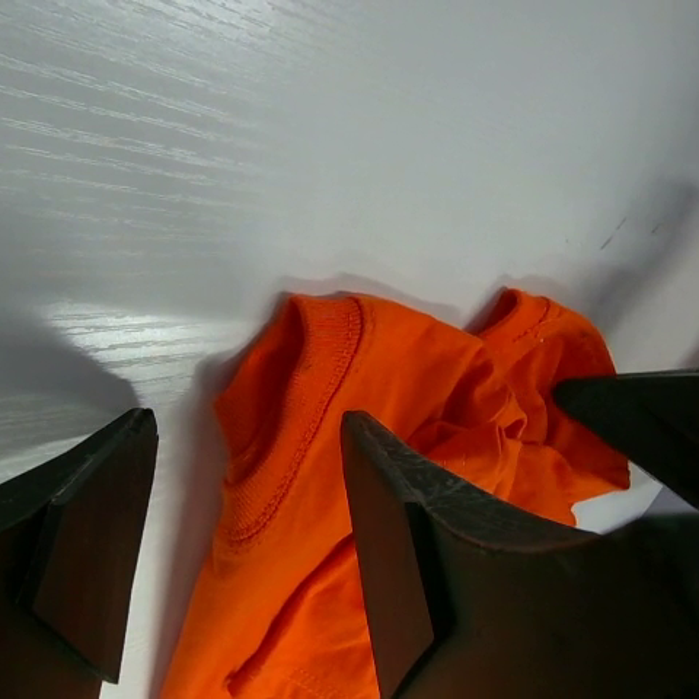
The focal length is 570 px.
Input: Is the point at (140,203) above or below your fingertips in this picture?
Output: above
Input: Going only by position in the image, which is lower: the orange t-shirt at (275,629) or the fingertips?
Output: the orange t-shirt at (275,629)
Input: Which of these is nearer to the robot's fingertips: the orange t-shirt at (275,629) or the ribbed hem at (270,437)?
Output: ribbed hem
